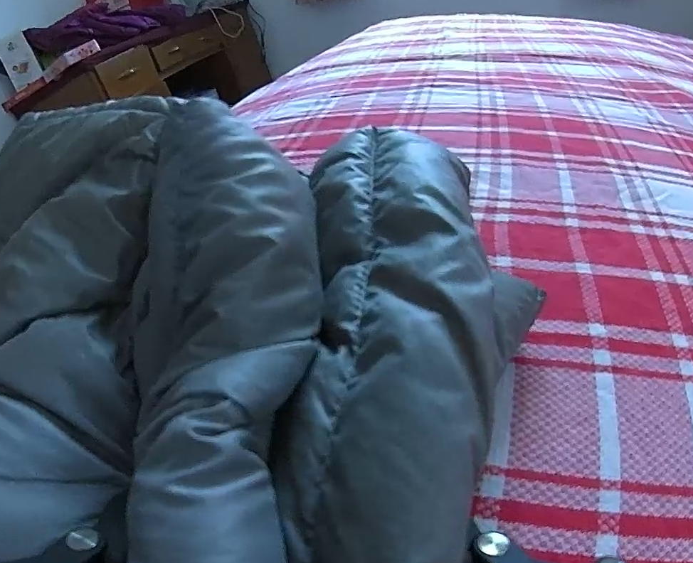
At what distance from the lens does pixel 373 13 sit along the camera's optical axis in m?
1.802

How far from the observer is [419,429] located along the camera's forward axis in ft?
0.253

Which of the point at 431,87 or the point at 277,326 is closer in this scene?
the point at 277,326

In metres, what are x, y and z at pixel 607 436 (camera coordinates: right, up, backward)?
(0.084, -0.043, -0.114)

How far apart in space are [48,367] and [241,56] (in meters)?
2.130

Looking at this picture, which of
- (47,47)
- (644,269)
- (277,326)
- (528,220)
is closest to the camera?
(277,326)

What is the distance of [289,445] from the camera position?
8.0 centimetres

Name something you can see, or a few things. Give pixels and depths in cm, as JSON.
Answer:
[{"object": "jacket", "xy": [191, 325], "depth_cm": 9.3}]

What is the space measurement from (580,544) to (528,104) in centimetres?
35.0

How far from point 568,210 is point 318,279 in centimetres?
16.7

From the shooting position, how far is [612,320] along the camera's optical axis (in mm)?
149

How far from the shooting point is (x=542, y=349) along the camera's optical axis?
0.477 feet

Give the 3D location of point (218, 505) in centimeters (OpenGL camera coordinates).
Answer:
(-2.1, -3.8, -6.5)

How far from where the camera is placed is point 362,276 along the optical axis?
101mm

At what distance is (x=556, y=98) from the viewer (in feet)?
1.143

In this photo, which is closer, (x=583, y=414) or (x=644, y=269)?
(x=583, y=414)

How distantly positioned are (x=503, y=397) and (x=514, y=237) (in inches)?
3.56

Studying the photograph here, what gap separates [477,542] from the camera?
0.244ft
